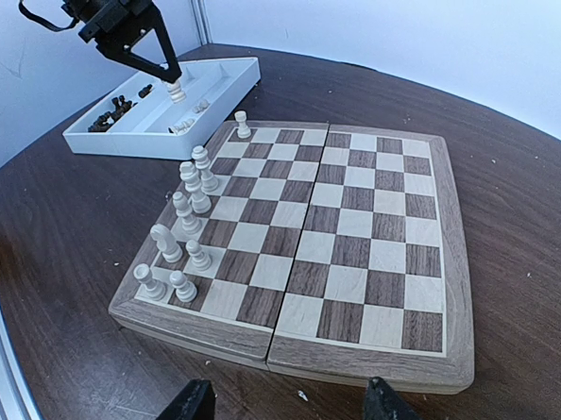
(1) Where does the chessboard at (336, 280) sit laterally compared with the fingertips, in centimeters? Number only. Use signs: + is right.
Solution: 3.9
(2) how far away is the chessboard from the camera in this shot
Measure in centimeters. Number only.
Solution: 23.6
